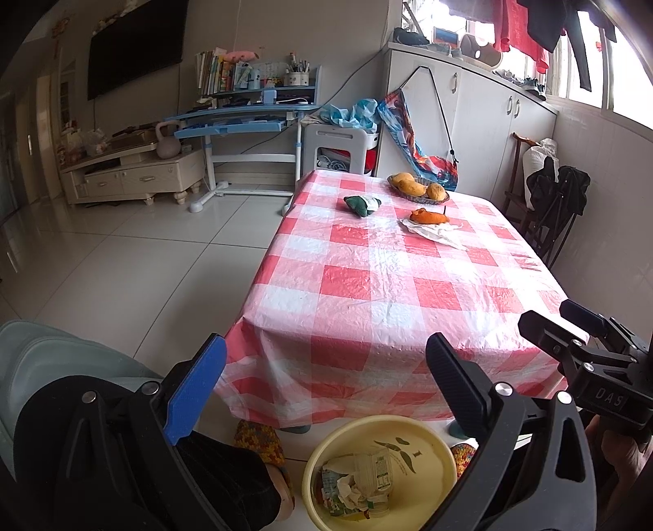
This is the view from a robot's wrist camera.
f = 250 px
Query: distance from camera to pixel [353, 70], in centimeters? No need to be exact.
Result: around 117 centimeters
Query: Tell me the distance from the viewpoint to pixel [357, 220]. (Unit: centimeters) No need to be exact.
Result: around 42 centimeters
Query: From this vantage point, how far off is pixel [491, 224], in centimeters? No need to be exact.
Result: around 47 centimeters
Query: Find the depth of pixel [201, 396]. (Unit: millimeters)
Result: around 79 millimeters
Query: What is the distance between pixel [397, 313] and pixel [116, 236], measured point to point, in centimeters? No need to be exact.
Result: around 157 centimeters
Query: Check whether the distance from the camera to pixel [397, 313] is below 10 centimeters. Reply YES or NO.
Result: NO
